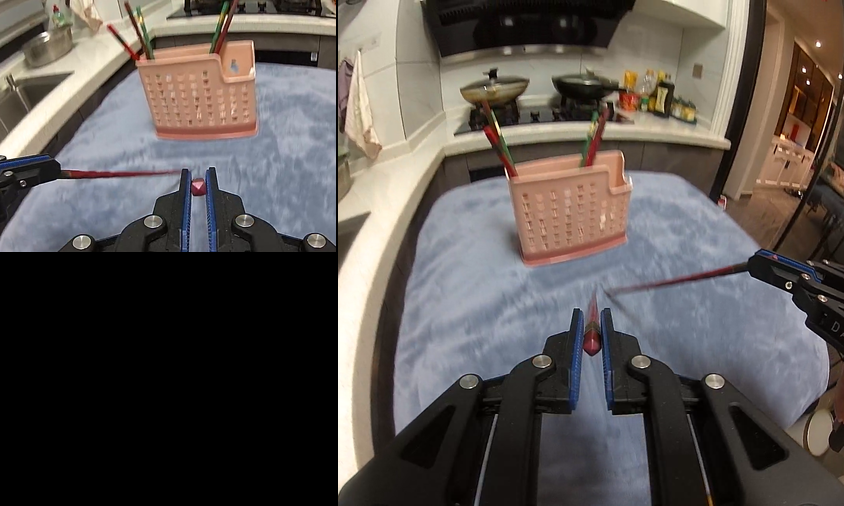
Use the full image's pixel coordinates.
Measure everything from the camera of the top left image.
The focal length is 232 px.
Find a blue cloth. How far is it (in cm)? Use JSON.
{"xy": [328, 167], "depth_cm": 30.2}
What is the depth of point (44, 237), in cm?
26.9
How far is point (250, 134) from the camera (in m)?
0.391
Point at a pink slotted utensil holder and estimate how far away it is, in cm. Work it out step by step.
Position in the image: (202, 100)
Opposite edges: (146, 97), (255, 87)
Span in the image = sqrt((255 - 146)^2 + (97 - 87)^2) = 109 px
Physical span ≈ 18.0 cm
Depth = focal length * physical span / span in the image = 232 * 18.0 / 109 = 38.3 cm
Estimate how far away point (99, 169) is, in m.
0.378
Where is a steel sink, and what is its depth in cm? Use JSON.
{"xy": [23, 92], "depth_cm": 73.2}
